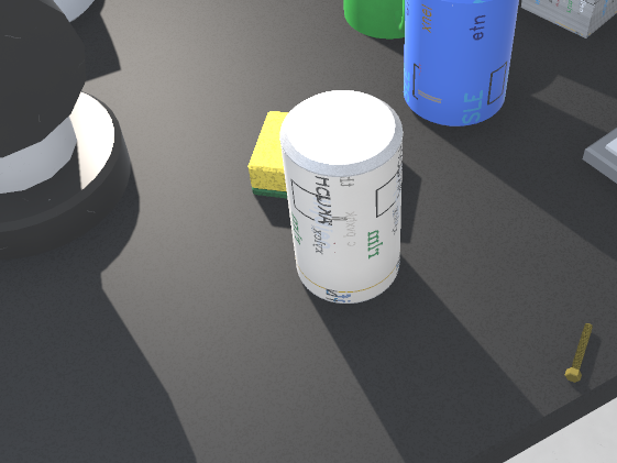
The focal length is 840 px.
From this vantage point, how far off is the point at (546, 393), in inches?
18.5
From this vantage point, how far off is the point at (125, 97), in inches?
26.0
Is the jar at (460, 26) more in the foreground than the can at (344, 194)? Write 1 for yes and 0 for no.
0
Give me the range from the camera to the point at (96, 108). [inches]
23.6
Distance from camera: which is greater, the point at (323, 100) or the point at (458, 20)?
point at (458, 20)
How far from the camera would you say the point at (293, 95) is, in inches?
25.6
What is the depth value of the point at (123, 179), in inches?
23.1
What's the as-the-crow-flies distance from the can at (344, 194) to the jar at (460, 26), in inches?
6.8
